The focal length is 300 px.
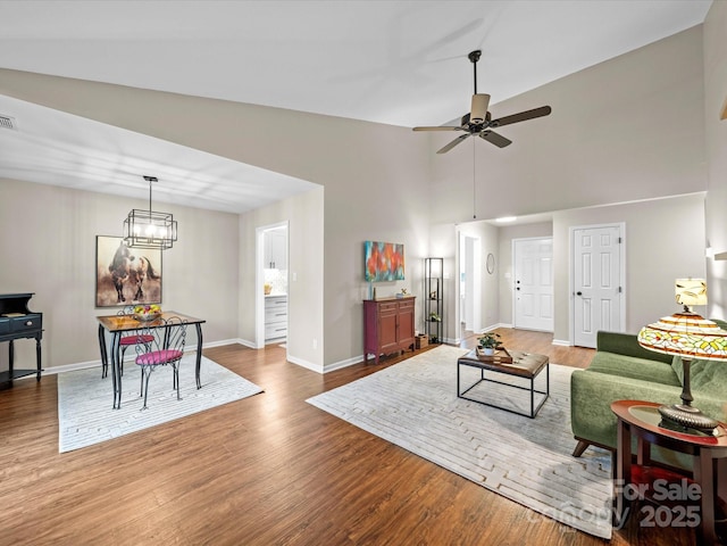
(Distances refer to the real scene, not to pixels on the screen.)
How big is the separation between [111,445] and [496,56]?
5.29m

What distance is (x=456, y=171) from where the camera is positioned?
226 inches

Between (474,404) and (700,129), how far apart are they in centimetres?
417

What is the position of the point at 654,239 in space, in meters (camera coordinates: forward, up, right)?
(4.78, 0.53, 4.62)

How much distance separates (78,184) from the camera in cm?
407

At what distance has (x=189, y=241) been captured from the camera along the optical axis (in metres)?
5.35

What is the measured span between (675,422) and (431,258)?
4555 mm

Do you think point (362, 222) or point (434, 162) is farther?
point (434, 162)

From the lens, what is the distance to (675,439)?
4.69 feet

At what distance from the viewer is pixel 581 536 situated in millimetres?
1586

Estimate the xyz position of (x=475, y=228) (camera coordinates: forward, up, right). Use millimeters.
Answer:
(6680, 994, 2479)

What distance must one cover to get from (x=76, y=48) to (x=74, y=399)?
3326mm

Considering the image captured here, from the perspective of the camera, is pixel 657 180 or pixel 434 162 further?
pixel 434 162

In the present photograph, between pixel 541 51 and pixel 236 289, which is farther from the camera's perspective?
pixel 236 289

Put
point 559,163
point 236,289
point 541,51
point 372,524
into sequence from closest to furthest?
point 372,524 < point 541,51 < point 559,163 < point 236,289

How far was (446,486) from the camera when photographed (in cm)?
198

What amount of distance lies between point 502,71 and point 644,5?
4.37 feet

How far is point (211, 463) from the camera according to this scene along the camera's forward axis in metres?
2.22

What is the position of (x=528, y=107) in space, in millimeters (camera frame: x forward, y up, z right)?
(4859, 2664, 2664)

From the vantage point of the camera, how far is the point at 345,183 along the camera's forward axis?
4.52 m

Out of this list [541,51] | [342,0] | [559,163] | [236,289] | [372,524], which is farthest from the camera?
[236,289]

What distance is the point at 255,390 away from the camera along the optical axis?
3.52 metres

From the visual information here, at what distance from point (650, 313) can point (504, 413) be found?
3.82 m
